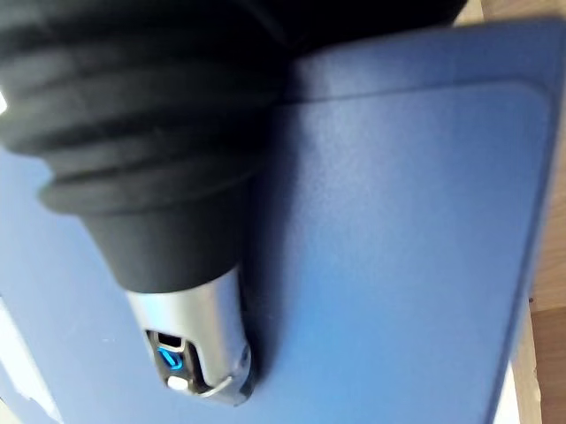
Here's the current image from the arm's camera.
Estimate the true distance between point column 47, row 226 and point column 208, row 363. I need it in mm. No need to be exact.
162 mm.
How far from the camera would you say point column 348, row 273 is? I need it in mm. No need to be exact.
88 mm.
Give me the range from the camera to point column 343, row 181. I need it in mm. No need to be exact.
82 mm.
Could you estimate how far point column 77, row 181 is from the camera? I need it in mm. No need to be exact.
72 mm.
